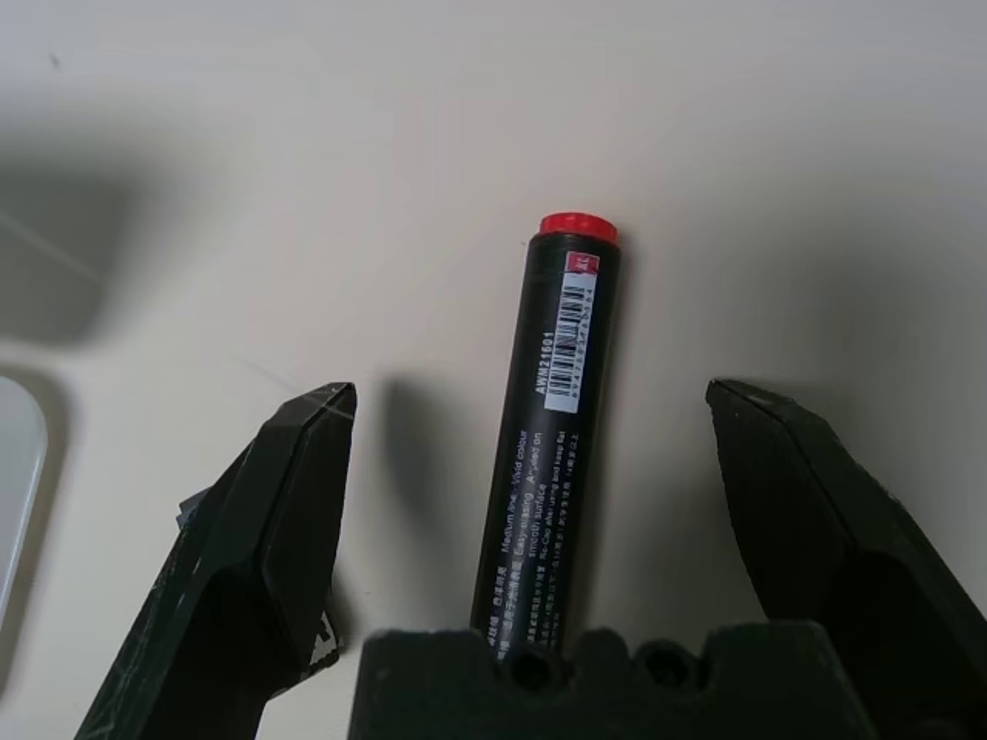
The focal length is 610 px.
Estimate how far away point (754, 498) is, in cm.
10.0
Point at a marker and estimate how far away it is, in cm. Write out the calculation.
Pixel: (551, 447)
Edges: (500, 428), (595, 443)
Size in pixels = √((595 - 500)² + (443 - 428)²) = 96 px
Real size ≈ 1.8 cm
Depth = focal length · real size / size in pixels = 610 · 1.8 / 96 = 11.4 cm
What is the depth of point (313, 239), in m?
0.138
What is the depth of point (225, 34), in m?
0.150
